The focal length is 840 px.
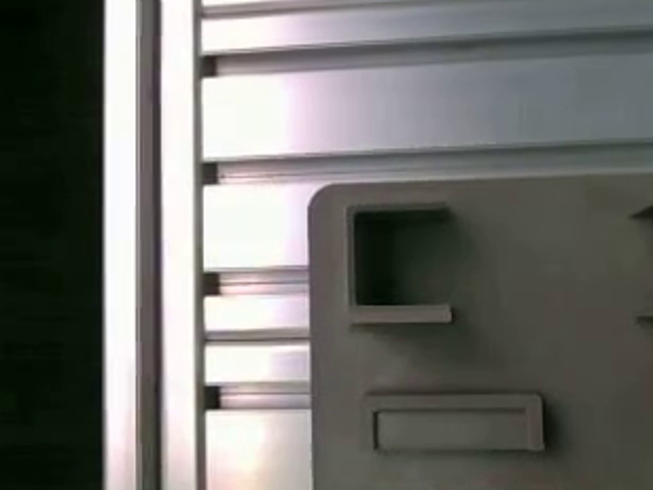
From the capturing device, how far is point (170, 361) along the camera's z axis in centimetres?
29.4

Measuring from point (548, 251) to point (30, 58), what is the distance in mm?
1167

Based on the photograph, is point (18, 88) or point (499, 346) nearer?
point (499, 346)

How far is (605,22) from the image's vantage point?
11.35 inches

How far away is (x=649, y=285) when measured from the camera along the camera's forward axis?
28.0 centimetres

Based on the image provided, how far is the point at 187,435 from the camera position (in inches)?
11.47

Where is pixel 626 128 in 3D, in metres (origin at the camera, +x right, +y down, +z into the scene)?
(0.103, -0.040, 0.286)

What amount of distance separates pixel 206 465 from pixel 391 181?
0.117 meters

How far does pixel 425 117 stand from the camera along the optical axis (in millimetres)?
290

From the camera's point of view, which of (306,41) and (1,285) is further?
(1,285)

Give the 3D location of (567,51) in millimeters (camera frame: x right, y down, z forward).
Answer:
(84, -67, 288)

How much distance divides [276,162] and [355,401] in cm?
8.8

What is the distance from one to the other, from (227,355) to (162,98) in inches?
3.67

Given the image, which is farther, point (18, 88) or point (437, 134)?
point (18, 88)

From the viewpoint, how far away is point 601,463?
280 millimetres

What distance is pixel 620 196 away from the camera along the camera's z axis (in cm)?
28.2

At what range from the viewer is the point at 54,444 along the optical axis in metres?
1.258

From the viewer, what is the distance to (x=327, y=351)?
0.286 m

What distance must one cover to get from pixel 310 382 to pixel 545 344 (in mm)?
81

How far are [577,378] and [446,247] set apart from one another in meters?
0.062

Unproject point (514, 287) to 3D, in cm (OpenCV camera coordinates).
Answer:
(6.3, 1.4, 28.3)
